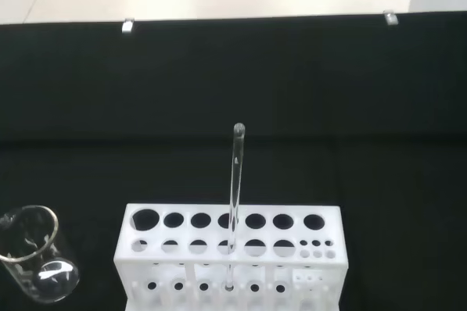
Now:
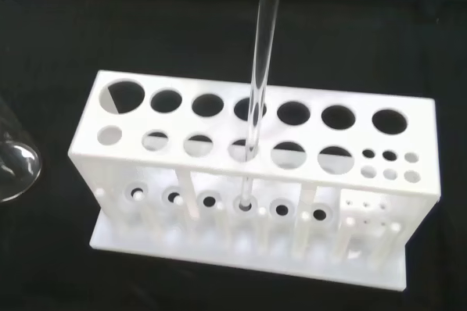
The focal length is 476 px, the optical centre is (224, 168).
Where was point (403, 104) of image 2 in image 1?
[321, 210]
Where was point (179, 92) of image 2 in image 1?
[181, 213]
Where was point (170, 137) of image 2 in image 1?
[179, 243]
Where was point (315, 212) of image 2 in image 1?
[277, 287]
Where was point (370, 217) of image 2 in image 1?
[313, 286]
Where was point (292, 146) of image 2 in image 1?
[257, 242]
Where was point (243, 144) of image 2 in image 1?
[226, 244]
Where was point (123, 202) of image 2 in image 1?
[145, 293]
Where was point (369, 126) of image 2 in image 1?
[302, 225]
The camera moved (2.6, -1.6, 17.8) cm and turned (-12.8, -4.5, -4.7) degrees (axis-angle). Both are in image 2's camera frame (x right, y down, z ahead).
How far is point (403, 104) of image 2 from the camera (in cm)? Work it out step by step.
Match in image 1: (321, 210)
Lens distortion: small
Corrected for the turn = (321, 210) rotated by (12.8, 4.5, 4.7) degrees = (362, 113)
Parallax in x = 362 - 403 = -41 px
Pixels from centre = 362 - 224 = 138 px
Depth = (focal length * move right - pixels from centre * move ahead) / parallax = (476 * 2.6 - 138 * 17.8) / (-41) = (1237.6 - 2456.4) / (-41) = -1218.8 / (-41) = 29.7 cm
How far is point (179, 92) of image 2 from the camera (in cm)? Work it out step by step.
Match in image 1: (181, 213)
Lens distortion: small
Corrected for the turn = (181, 213) rotated by (12.8, 4.5, 4.7) degrees = (219, 104)
Parallax in x = 219 - 179 = 40 px
Pixels from centre = 219 - 224 = -5 px
Depth = (focal length * move right - pixels from centre * move ahead) / parallax = (476 * 2.6 - (-5) * 17.8) / 40 = (1237.6 - (-89)) / 40 = 1326.6 / 40 = 33.2 cm
